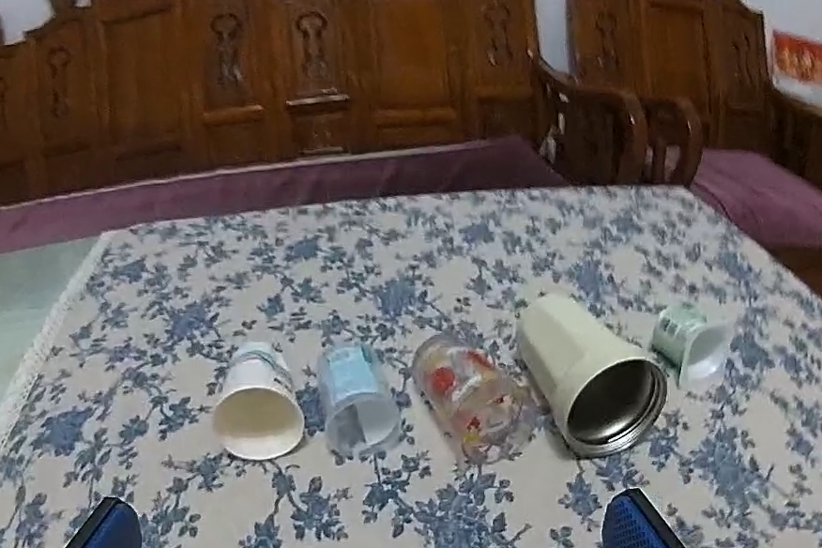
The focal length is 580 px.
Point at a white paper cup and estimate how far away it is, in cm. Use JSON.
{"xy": [257, 417], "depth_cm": 43.4}
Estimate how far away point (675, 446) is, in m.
0.429
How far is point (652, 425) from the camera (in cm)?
45.0
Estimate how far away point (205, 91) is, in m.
1.362
